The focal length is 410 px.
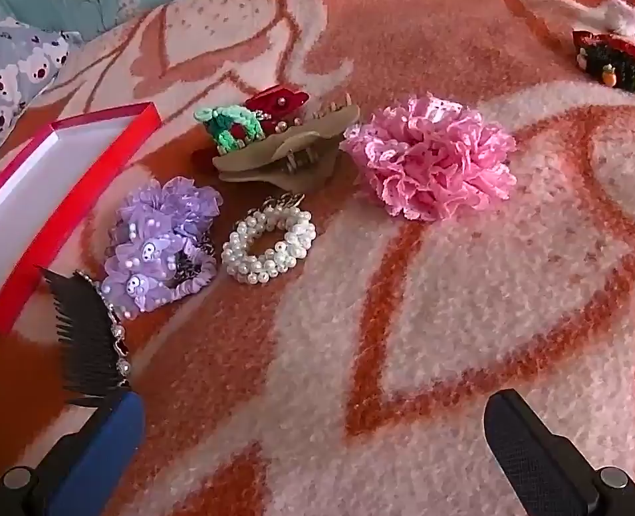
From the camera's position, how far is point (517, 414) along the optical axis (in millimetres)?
84

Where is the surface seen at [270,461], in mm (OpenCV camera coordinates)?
(-18, 78, 143)

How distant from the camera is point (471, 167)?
19.1 centimetres

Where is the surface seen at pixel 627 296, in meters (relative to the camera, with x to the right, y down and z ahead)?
(0.134, 0.015, 0.139)

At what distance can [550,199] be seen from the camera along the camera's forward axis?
20.0 cm

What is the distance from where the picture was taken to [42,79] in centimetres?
58.9

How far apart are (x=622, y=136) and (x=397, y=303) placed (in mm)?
211

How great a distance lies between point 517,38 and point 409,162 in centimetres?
25.8

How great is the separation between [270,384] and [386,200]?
0.344 feet

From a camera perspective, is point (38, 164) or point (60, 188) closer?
point (60, 188)

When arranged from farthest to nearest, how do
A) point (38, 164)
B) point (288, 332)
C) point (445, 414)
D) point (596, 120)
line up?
point (38, 164) > point (596, 120) > point (288, 332) > point (445, 414)

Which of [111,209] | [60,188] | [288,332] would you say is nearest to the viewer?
[288,332]

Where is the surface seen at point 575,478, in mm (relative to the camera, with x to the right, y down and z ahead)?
(51, 43, 60)

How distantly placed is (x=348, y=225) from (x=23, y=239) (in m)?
0.326

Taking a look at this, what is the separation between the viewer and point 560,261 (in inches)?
6.45

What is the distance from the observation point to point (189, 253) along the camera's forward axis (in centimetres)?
26.0

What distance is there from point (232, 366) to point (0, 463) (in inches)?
7.67

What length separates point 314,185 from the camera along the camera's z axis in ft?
0.899

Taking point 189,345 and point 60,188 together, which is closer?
point 189,345

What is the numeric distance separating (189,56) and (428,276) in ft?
1.578

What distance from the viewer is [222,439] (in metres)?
0.154

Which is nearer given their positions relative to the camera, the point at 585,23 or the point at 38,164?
the point at 585,23

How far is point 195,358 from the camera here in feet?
0.624
